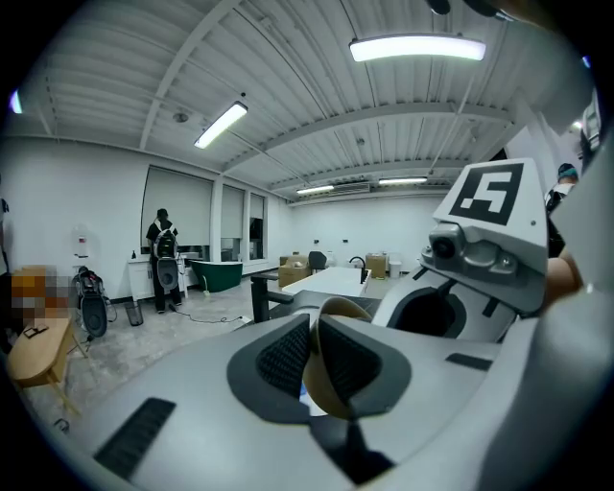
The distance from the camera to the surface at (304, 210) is 5.40 m.
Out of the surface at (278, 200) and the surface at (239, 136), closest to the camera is the surface at (239, 136).
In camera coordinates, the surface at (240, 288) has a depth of 2.97 m.
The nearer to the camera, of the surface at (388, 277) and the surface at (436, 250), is the surface at (436, 250).
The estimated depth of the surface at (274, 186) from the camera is 4.46 m.
